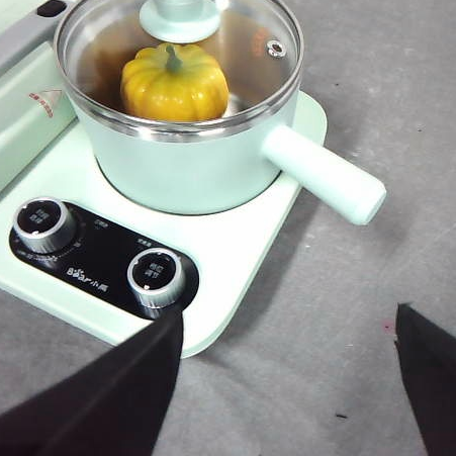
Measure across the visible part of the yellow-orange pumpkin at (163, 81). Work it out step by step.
True size ≈ 7.7 cm
Endpoints: (122, 79), (228, 85)
Size in pixels = √((228 − 122)² + (85 − 79)²) = 106 px
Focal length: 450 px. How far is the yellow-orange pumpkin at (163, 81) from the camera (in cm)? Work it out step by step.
Distance = focal length × true size ÷ size in pixels = 450 × 7.7 ÷ 106 = 32.7 cm
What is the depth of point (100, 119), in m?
0.267
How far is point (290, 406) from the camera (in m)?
0.318
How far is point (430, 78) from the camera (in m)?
0.522
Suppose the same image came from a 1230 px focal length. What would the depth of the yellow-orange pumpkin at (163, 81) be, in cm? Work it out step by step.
Distance = focal length × true size ÷ size in pixels = 1230 × 7.7 ÷ 106 = 89.3 cm
